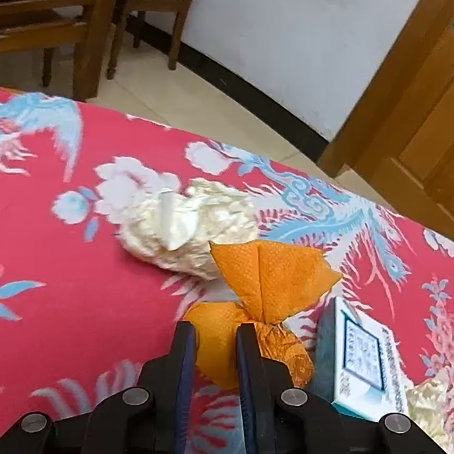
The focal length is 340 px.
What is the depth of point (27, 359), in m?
0.130
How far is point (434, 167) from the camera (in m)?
1.249
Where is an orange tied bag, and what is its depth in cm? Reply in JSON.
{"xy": [275, 279], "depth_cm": 12.9}
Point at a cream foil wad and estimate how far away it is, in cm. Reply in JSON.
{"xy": [170, 228], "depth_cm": 15.4}
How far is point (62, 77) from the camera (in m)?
1.285
